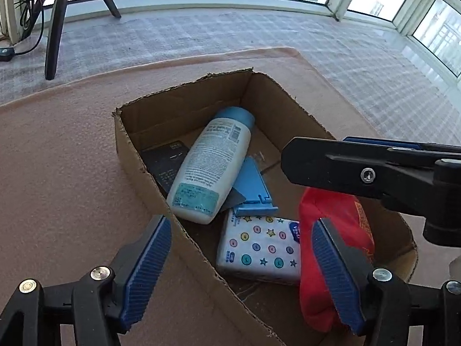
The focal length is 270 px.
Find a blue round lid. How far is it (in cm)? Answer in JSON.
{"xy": [236, 113], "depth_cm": 27.2}
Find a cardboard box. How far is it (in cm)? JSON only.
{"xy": [265, 310], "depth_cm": 19.2}
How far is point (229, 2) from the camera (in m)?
0.55
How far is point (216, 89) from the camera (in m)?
0.27
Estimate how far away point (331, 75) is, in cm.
49.4
